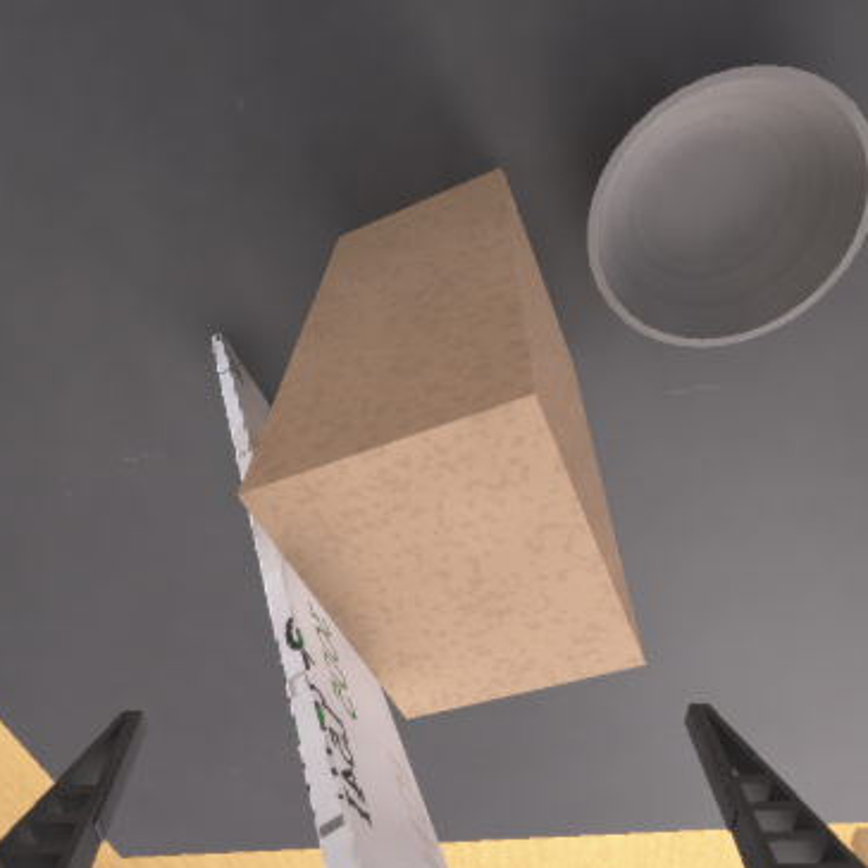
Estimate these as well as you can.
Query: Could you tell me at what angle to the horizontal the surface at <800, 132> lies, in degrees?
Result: 48°
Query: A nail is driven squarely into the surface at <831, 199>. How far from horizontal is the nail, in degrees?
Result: 34°
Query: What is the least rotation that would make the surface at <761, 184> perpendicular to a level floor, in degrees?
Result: 90°
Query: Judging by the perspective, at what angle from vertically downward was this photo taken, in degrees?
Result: 35°
